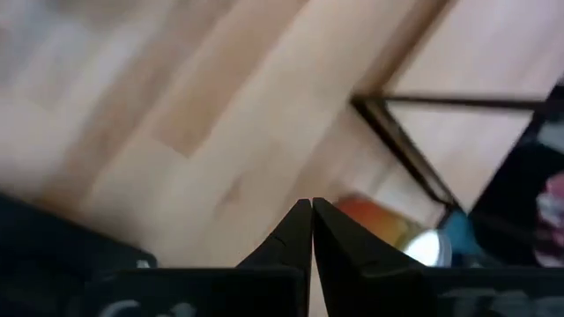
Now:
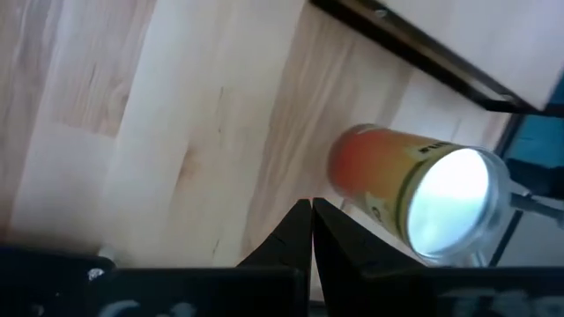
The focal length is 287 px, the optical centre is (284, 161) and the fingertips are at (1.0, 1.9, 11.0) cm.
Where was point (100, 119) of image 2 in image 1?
[183, 142]
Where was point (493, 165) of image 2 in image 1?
[442, 240]
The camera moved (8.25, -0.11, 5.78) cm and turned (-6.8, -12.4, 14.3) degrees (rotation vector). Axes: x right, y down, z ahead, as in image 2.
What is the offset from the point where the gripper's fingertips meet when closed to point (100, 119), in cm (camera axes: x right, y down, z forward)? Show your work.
Same point in image 1: (183, 142)
Lens distortion: small
With the camera's turn undone = (183, 142) rotated by (6.8, 12.4, -14.3) degrees = (242, 127)
Disparity in x = 242 - 100 = 142 px
Pixels from centre = 242 - 284 = -42 px
Depth = (focal length · move right - pixels from centre · move ahead) / disparity = (287 · 8.25 - (-42) · 5.78) / 142 = (2367.75 - (-242.76)) / 142 = 2610.51 / 142 = 18.4 cm
Right of the camera = (x - centre x) · depth / focal length = (100 - 284) · 18.4 / 287 = -11.8 cm
Down from the camera = (y - centre y) · depth / focal length = (119 - 161) · 18.4 / 287 = -2.7 cm
From the fingertips = (right, down, depth) - fingertips = (-11.8, -2.7, 18.4) - (1.0, 1.9, 11.0) = (-12.8, -4.6, 7.4) cm
Would closing now pinch that exact spot? no
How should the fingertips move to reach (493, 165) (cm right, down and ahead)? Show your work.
Same point in image 1: (442, 240)
Lens distortion: small
With the camera's turn undone = (442, 240) rotated by (6.8, 12.4, -14.3) degrees = (544, 159)
Disparity in x = 544 - 493 = 51 px
Pixels from centre = 544 - 284 = 260 px
Depth = (focal length · move right - pixels from centre · move ahead) / disparity = (287 · 8.25 - 260 · 5.78) / 51 = (2367.75 - 1502.8) / 51 = 864.95 / 51 = 17.0 cm
Right of the camera ≈ 12.6 cm
Down from the camera ≈ 0.2 cm
From the fingertips = (right, down, depth) - fingertips = (12.6, 0.2, 17.0) - (1.0, 1.9, 11.0) = (11.6, -1.7, 6.0) cm
Would closing now pinch that exact spot? no
